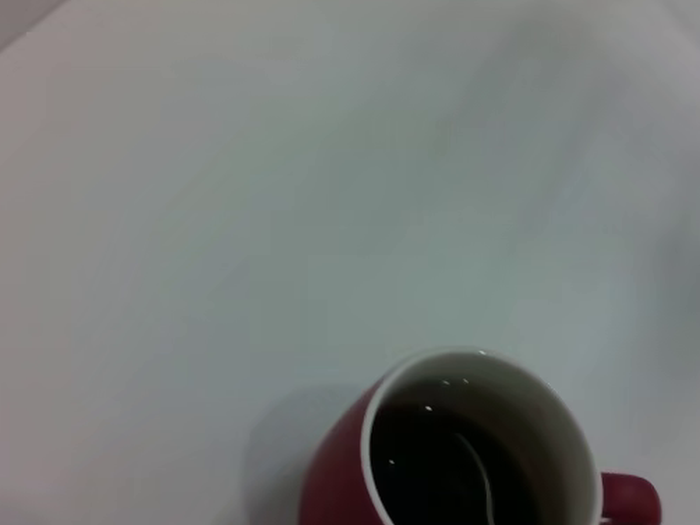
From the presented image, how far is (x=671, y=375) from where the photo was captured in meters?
0.41

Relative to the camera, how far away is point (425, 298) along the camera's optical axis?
0.40m

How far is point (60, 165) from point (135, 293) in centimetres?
7.7

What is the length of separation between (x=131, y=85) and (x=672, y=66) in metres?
0.33

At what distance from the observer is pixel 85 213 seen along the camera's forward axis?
38.2 cm

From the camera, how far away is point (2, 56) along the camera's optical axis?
0.42 metres

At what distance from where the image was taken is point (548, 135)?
479 mm

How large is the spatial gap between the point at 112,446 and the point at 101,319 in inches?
2.22

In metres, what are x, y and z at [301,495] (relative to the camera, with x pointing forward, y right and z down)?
(0.319, -0.018, 0.088)

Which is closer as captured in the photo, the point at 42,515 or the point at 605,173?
the point at 42,515

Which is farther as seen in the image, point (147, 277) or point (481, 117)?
point (481, 117)

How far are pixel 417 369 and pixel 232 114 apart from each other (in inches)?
8.05

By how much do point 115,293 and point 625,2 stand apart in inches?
15.37

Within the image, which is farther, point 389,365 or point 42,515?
point 389,365

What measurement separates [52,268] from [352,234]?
0.451ft

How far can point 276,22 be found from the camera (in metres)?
0.48

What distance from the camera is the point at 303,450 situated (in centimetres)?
34.3

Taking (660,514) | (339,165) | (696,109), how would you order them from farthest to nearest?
(696,109) → (339,165) → (660,514)

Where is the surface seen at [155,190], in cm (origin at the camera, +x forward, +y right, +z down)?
(39.8, -9.1, -3.4)

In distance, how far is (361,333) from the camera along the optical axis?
0.38m

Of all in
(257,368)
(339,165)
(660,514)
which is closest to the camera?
(660,514)

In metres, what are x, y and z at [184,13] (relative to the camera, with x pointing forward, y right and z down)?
(0.468, -0.090, -0.136)

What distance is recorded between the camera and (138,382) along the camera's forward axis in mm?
343
